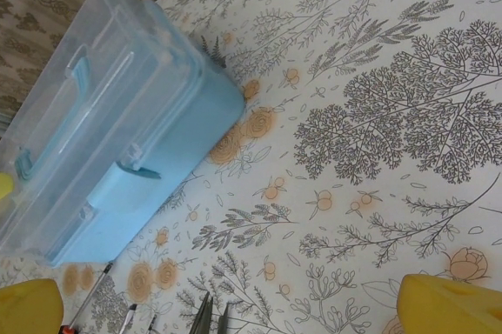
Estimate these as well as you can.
- If the blue latch were pushed directly toward the centre of the photo, which way would it move in the image, right or left?
- right
- Taking x to grow rightward, would the offset dx = x_centre - x_object for the box seen at [111, 122] be positive or negative?
- positive
- In the camera view, is neither 'the gripper is right of the blue latch' nor 'the blue latch is left of the gripper' false?
- yes
